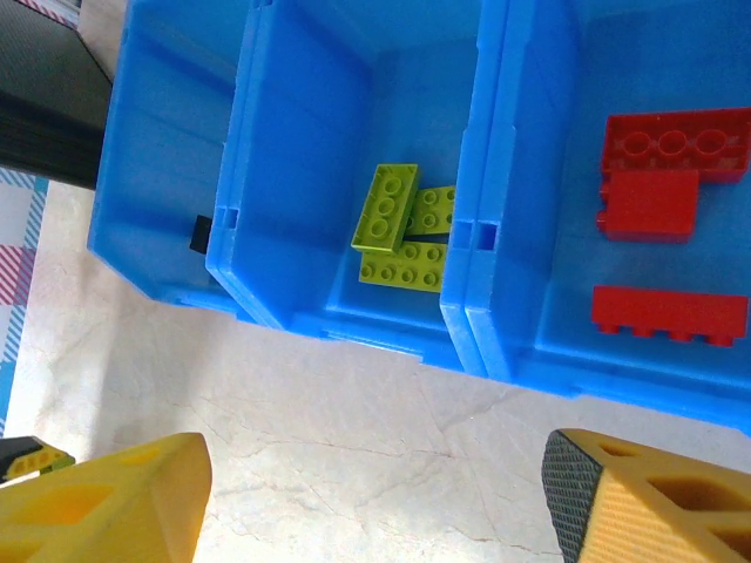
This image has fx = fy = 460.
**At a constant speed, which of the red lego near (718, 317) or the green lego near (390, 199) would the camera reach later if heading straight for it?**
the green lego

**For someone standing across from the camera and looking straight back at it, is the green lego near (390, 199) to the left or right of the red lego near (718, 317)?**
right

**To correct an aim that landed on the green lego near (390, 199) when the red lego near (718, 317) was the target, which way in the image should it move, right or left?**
right

